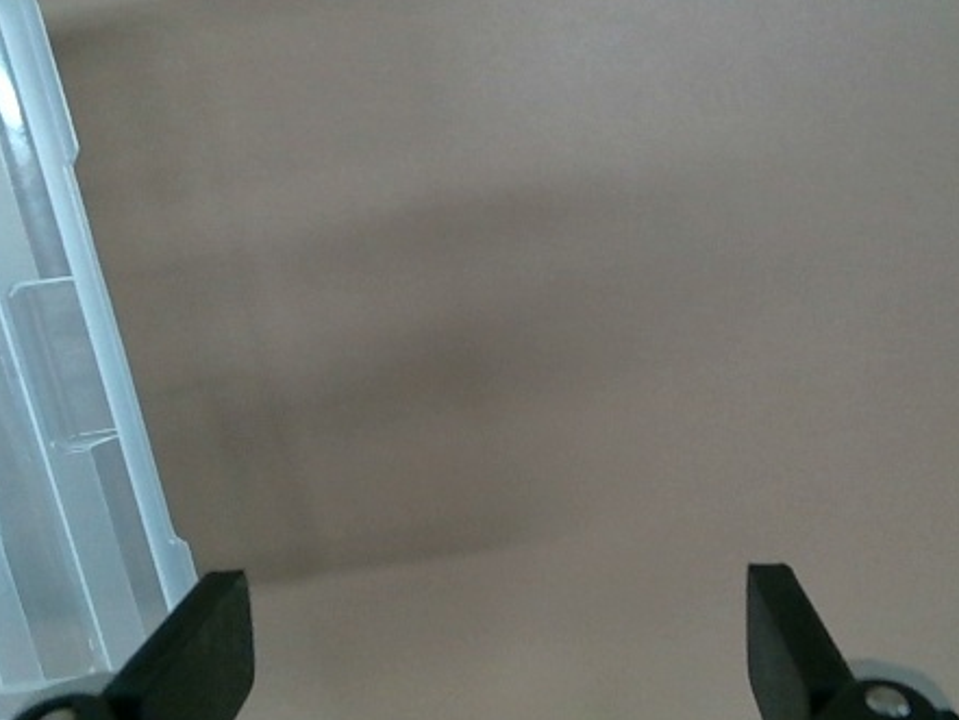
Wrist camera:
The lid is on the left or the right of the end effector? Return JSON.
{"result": "left"}
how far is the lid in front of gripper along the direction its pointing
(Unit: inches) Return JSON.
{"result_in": 10.2}
